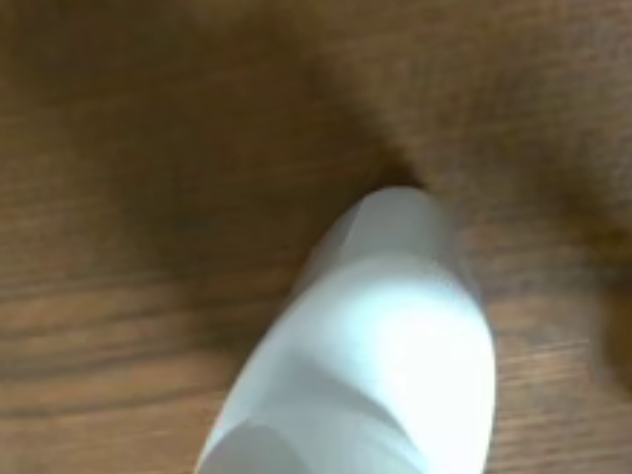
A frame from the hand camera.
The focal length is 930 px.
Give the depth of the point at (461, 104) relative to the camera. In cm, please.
Approximately 19.6 centimetres.
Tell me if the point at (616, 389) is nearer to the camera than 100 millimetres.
No.
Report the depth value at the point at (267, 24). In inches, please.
Approximately 7.6 inches.
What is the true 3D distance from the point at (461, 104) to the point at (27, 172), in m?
Approximately 0.094 metres.
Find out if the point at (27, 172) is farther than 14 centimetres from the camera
Yes.
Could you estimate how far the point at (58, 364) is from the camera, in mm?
Approximately 209 millimetres.
